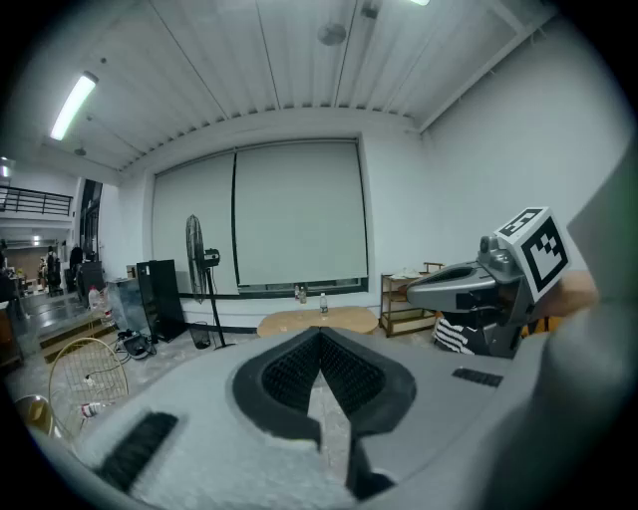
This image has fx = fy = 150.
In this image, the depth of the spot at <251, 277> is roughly 6.2 ft.
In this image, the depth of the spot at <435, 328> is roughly 3.8 ft.
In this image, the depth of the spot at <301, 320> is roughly 4.1 ft.
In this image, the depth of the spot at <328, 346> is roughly 0.3 ft.
